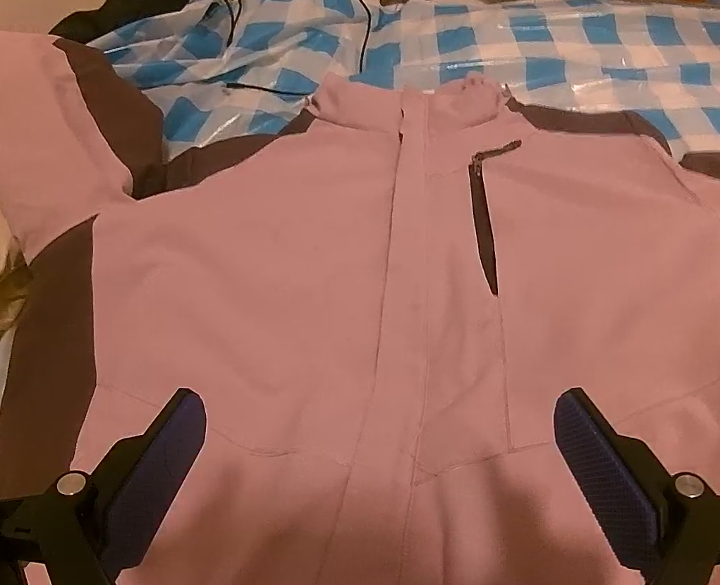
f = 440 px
Depth estimate for the checked bed cover at 592,45, please. In millimetres, please. Digits only.
=> 468
Point 695,248 to the checked bed cover at 592,45, how far (millimetres)? Digits only.
=> 433
How far into the scene is point 695,248, counting from the camera (millimetres)? Digits only.
=> 201
What is the distance between point 436,124 and point 211,562, measured point to point (millimetres)? Digits only.
=> 371
Distance of point 613,61 from the lens (millimetres)? Digits only.
=> 448
How far away does point 600,394 sit from the point where this was shot (millimetres)? Digits only.
=> 169
Find the depth of point 211,562. In millimetres, please. Digits only.
=> 149
